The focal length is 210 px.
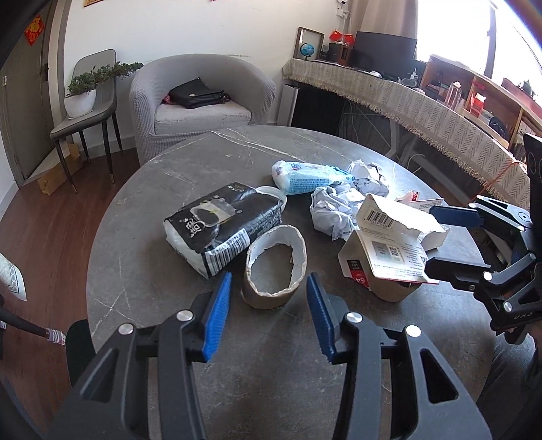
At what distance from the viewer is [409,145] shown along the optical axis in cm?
91.6

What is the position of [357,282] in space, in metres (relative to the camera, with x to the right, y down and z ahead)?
(0.066, 0.044, 0.142)

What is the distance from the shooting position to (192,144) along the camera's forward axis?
258 millimetres

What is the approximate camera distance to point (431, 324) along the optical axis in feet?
0.386

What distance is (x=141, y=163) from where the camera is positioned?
0.861 m

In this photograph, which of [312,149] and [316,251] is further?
[312,149]

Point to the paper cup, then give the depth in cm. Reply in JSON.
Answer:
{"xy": [274, 267], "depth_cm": 14.3}

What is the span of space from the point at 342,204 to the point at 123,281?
0.170 metres

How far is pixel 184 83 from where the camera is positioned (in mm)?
1024

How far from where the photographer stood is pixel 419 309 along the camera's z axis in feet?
0.421

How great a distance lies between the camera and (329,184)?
18.2cm

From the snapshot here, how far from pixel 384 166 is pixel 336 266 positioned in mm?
260

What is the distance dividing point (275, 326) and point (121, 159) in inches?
60.84

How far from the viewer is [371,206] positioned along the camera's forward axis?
0.127 m

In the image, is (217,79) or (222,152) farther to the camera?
(217,79)

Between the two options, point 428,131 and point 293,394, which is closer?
point 293,394

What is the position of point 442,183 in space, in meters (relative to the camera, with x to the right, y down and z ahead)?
(0.898, -0.209, 0.787)

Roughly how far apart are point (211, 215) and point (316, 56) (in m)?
1.798
